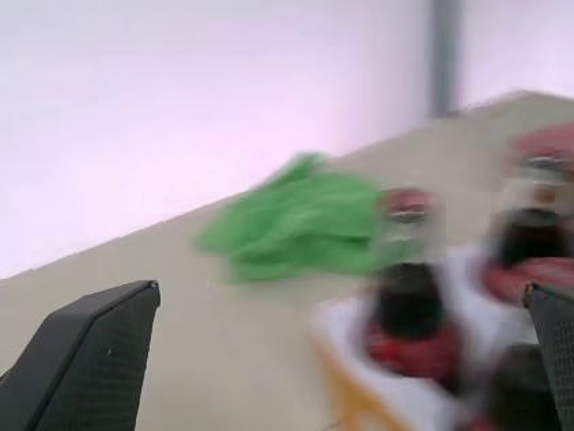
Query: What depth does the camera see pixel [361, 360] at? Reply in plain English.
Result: About 10.8 in.
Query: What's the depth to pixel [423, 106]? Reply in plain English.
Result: That's 33.0 in.
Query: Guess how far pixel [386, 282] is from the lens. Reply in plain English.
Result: Close to 10.4 in.
